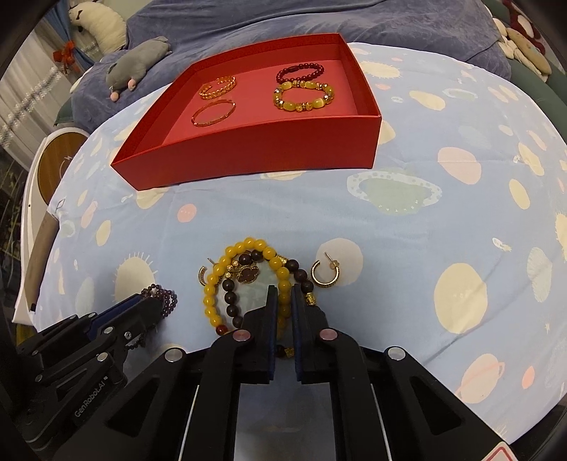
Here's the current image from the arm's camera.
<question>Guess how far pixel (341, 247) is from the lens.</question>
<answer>Roughly 13.5 centimeters.</answer>
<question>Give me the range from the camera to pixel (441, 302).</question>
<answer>Roughly 10.6 centimeters.</answer>
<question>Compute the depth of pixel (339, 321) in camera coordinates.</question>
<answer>Roughly 11.7 centimeters.</answer>
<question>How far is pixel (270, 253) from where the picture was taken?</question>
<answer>Roughly 13.4 centimeters.</answer>
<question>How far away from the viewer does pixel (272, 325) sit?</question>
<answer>Roughly 8.5 centimeters.</answer>
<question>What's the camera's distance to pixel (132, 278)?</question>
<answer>Roughly 16.1 centimeters.</answer>
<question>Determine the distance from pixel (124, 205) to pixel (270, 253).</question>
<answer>Roughly 19.5 centimeters.</answer>
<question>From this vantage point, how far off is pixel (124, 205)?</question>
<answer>Roughly 20.3 centimeters.</answer>
